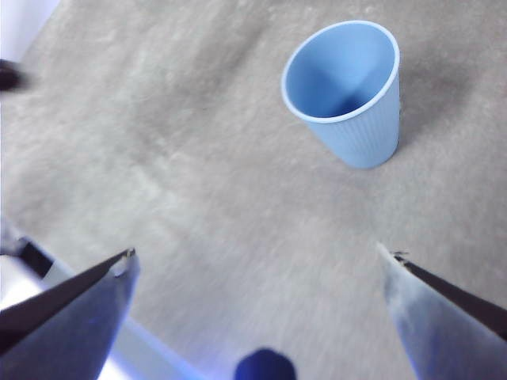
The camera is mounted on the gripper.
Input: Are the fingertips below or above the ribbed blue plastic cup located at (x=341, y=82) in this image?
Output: Below.
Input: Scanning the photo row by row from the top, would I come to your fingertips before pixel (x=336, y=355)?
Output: Yes.
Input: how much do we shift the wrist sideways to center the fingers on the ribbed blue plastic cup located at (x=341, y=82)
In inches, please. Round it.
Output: Right by 3 inches.
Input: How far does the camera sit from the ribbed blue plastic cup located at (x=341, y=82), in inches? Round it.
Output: 12 inches.
